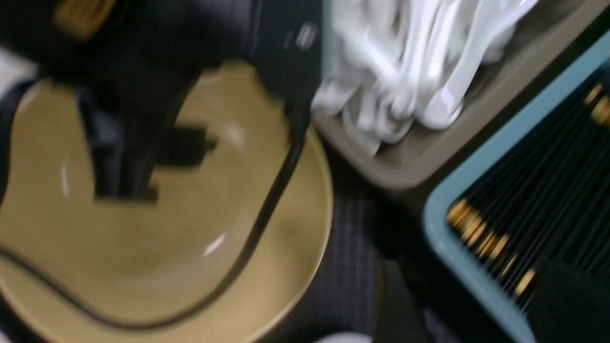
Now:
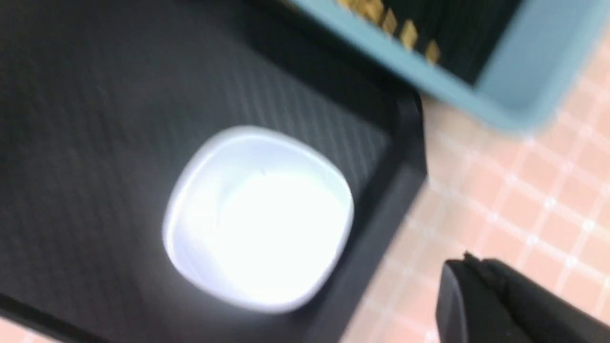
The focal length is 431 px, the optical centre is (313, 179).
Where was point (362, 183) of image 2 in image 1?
out of view
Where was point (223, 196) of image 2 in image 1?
out of view
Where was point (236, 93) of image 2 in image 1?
[353, 304]
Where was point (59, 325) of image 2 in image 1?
out of view
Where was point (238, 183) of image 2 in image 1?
out of view
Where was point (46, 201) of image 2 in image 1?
out of view
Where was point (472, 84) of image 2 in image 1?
out of view
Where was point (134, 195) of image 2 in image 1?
out of view
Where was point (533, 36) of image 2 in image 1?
out of view
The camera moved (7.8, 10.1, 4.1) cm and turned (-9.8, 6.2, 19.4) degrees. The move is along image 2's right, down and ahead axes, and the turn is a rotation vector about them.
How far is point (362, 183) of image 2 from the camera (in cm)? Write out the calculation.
In image 1: out of view, so can't triangulate
Depth: about 36.4 cm
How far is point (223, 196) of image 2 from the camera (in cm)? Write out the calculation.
In image 1: out of view, so can't triangulate
Depth: about 33.0 cm
